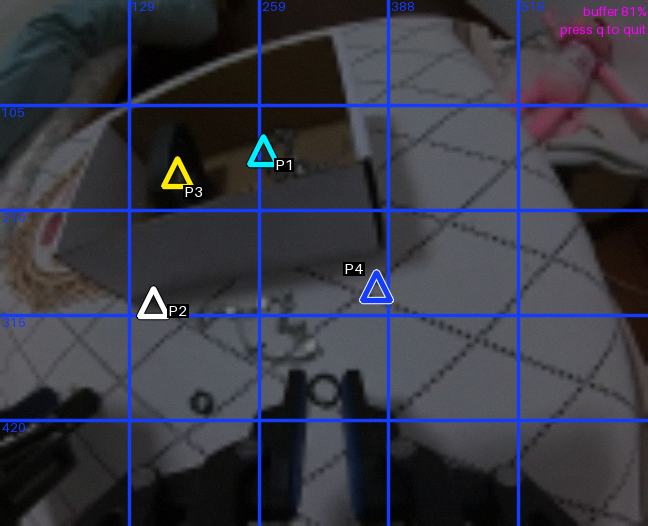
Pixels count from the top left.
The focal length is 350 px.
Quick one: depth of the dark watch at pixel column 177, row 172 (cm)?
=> approx. 19.5 cm
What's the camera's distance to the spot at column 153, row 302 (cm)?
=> approx. 20.7 cm
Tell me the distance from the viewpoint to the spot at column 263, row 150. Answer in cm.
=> approx. 23.7 cm
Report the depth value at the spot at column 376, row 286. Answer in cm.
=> approx. 17.7 cm
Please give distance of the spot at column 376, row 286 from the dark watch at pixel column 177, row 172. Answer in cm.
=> approx. 13.5 cm
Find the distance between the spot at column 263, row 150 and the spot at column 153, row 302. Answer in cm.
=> approx. 12.8 cm
